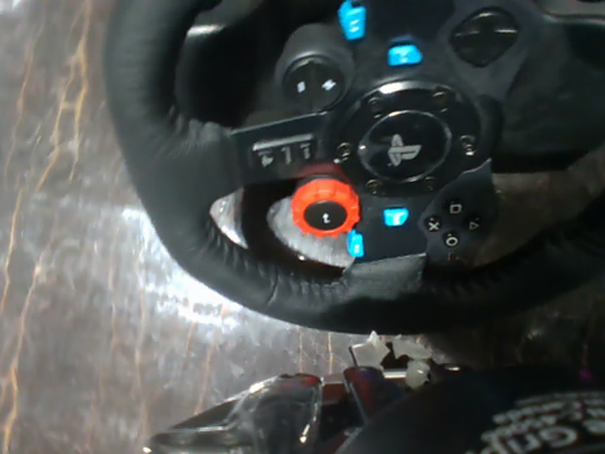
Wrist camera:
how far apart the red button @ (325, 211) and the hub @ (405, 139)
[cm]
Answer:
5.6 cm.
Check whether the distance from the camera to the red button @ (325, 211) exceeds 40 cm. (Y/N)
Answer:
N.
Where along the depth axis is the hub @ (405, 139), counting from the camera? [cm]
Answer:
26.2 cm.
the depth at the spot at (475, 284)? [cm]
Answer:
34.4 cm.
